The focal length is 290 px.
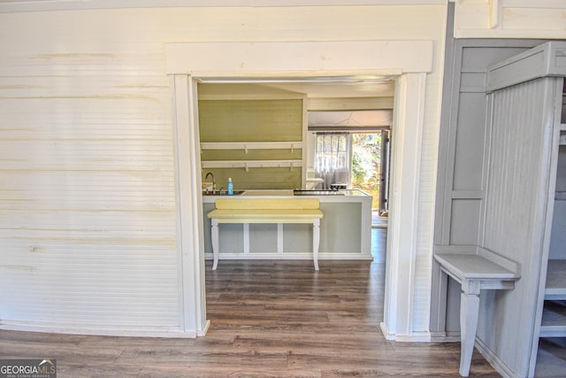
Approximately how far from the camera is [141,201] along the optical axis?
2123 millimetres

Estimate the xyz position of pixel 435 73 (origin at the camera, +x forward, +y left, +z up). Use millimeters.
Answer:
(1977, -1041, 785)

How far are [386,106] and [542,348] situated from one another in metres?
4.87

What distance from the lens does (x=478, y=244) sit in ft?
6.73

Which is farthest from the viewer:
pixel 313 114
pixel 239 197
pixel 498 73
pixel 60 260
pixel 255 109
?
pixel 313 114

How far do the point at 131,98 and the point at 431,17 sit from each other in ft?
6.95

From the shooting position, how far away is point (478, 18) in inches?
76.0

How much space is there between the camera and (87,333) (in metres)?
2.25

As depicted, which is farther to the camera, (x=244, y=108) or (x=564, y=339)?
(x=244, y=108)

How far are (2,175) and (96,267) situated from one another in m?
0.97

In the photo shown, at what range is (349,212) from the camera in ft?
12.6

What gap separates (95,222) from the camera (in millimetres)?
2154

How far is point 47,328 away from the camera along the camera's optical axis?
89.5 inches

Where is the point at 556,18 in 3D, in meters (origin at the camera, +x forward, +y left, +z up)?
(1.91, -1.80, 1.12)

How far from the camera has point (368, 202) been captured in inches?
150

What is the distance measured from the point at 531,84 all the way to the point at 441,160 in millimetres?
623

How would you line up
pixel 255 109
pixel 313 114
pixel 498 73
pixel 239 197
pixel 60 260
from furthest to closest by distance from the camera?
1. pixel 313 114
2. pixel 255 109
3. pixel 239 197
4. pixel 60 260
5. pixel 498 73

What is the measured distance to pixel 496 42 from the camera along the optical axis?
193 cm

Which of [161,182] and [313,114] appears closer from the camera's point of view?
[161,182]

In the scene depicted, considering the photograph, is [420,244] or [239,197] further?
[239,197]

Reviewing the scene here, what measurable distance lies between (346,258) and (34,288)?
10.7 ft

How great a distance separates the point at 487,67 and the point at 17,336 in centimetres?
395

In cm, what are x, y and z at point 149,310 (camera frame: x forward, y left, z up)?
(221, 102, -92)
